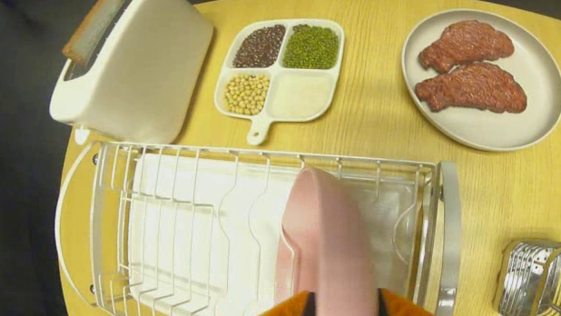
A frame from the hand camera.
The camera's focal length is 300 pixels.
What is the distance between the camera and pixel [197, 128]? Close to 15.4 in.
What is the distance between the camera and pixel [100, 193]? Close to 13.2 in.
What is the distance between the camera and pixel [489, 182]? Close to 10.0 in.
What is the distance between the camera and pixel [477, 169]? Close to 10.4 in.
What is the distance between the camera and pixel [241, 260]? Close to 12.7 in.
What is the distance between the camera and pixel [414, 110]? Close to 11.9 in.
